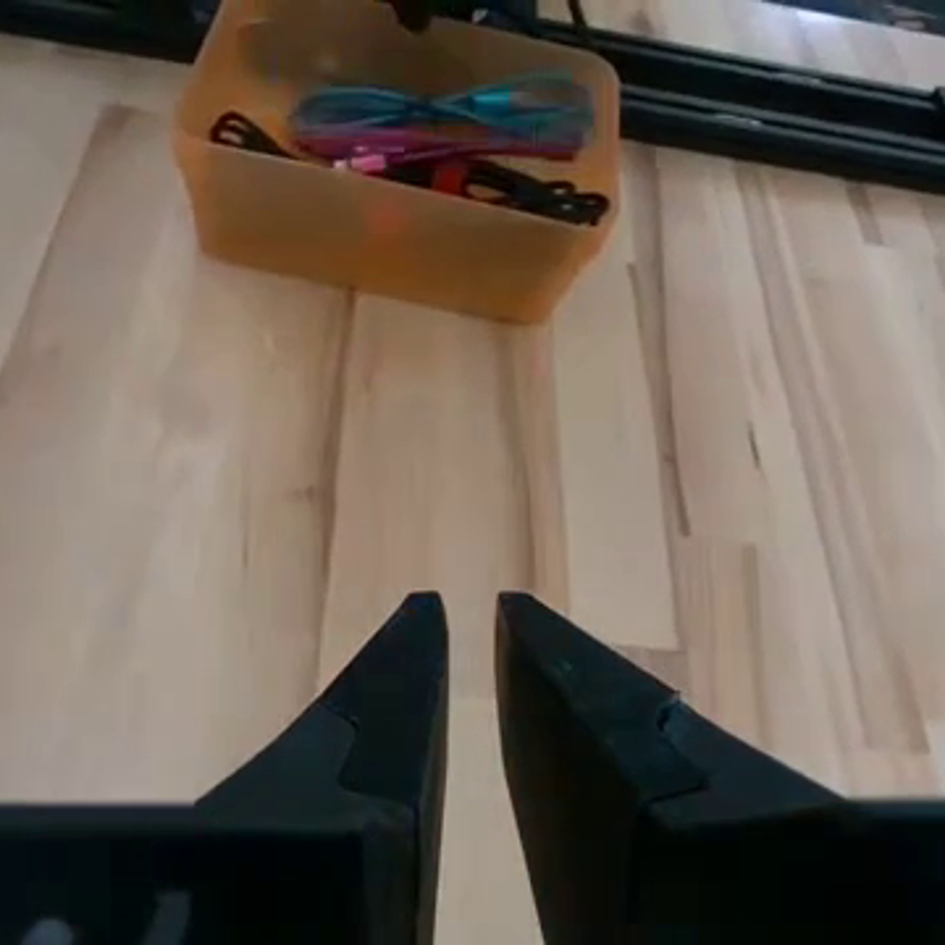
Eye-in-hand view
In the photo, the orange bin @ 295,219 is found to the left of the gripper.
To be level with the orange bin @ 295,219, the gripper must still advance 10.8 inches.
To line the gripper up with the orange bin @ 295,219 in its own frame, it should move 2.1 inches left and 1.3 inches up.
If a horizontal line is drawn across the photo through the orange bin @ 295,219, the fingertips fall below it.
